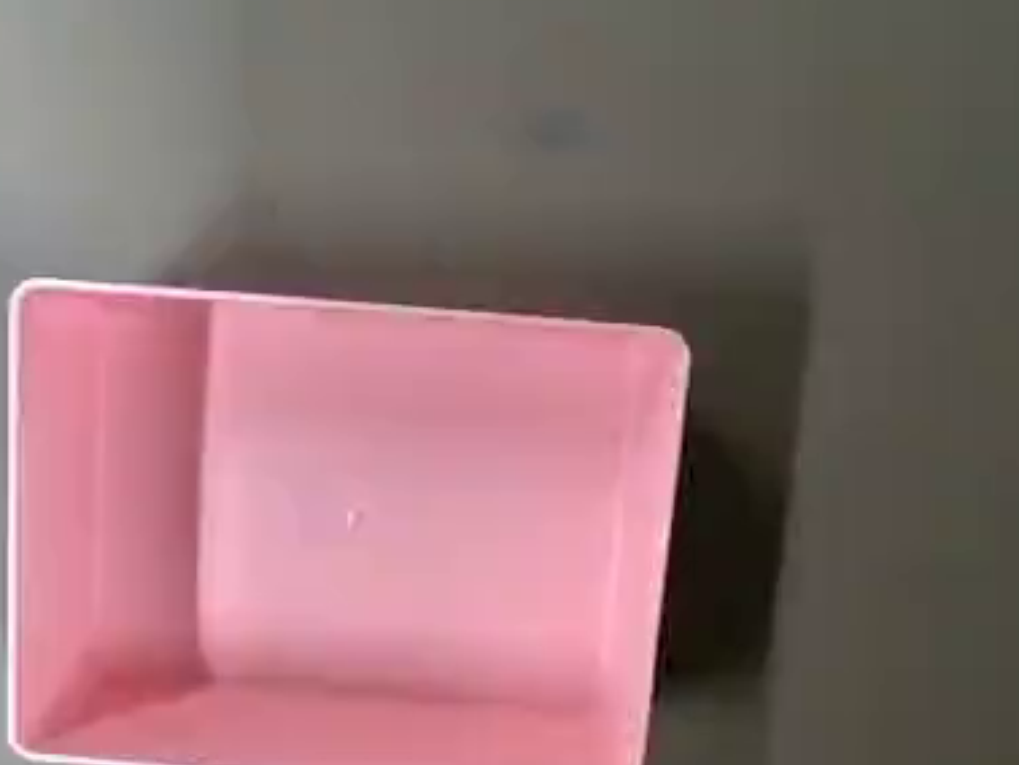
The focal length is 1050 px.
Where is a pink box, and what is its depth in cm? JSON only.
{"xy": [346, 537], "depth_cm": 60.4}
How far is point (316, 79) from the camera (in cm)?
56.7
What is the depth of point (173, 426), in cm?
59.6
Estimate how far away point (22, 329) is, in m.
0.494
